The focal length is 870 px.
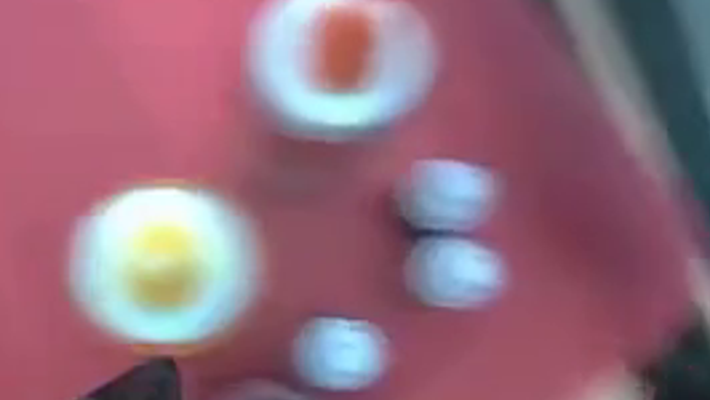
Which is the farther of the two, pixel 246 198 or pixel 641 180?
pixel 246 198

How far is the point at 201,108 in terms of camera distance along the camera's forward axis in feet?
0.834

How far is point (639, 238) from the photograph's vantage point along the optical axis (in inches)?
8.72

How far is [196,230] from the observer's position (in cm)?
15.3

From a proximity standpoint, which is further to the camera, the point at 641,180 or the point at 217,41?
the point at 217,41

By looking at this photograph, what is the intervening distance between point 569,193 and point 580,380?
57 mm

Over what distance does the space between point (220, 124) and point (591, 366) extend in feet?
0.437

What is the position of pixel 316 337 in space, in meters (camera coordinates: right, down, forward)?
(-0.010, 0.034, 0.213)

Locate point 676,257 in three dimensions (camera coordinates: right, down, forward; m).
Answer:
(0.075, 0.014, 0.205)

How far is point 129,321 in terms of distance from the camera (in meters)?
0.149

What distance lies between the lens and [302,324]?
0.251 m

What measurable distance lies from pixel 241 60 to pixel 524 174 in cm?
9.2

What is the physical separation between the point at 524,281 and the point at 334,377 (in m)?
0.080

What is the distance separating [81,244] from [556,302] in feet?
0.464

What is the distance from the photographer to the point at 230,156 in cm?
25.4

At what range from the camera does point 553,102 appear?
255 millimetres

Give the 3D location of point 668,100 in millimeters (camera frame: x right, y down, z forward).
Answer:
(234, -73, 665)

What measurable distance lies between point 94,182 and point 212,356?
60 mm

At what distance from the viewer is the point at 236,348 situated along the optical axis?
24.6cm

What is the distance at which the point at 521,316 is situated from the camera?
262 millimetres
